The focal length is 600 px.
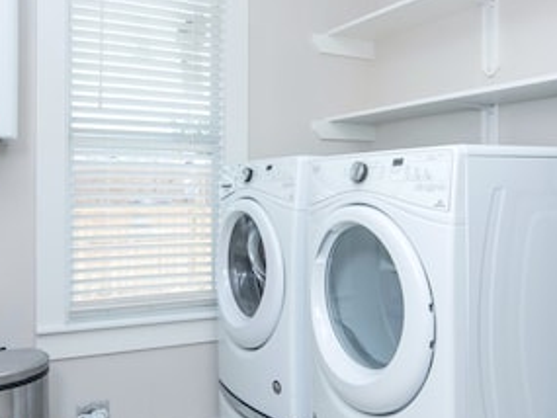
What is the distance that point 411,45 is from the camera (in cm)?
271

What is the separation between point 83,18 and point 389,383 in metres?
1.80

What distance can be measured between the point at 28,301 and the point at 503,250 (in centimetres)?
171

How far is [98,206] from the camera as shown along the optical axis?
93.1 inches

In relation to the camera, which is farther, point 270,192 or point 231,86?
point 231,86

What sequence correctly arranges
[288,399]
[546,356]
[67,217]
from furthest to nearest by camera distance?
[67,217] > [288,399] > [546,356]

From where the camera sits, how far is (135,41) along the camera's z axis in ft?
7.98

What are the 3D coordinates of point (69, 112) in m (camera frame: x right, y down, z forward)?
(-0.81, -0.37, 2.30)

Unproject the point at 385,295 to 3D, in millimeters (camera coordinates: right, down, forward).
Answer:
(306, 248, 1700)

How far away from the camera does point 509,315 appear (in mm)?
1393

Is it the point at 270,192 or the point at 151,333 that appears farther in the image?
the point at 151,333

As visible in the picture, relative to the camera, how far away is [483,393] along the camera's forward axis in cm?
136

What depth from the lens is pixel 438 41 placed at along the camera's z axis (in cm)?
256

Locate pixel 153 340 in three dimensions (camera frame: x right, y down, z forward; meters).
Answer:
(-0.51, 0.54, 2.45)

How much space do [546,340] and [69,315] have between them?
5.56 feet

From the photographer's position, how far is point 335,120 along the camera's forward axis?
2.78 metres

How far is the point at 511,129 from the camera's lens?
2221 mm

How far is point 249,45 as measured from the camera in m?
2.63

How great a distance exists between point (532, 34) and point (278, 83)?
1.08m

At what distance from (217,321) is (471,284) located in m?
1.40

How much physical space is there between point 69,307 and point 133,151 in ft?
2.18

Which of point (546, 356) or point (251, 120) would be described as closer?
point (546, 356)

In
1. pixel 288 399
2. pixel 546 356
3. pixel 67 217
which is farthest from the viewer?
pixel 67 217
